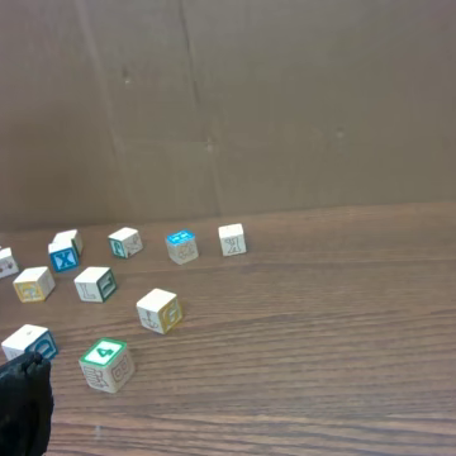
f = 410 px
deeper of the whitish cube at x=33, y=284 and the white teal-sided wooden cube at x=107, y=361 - The whitish cube.
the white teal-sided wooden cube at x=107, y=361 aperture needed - 44 millimetres.
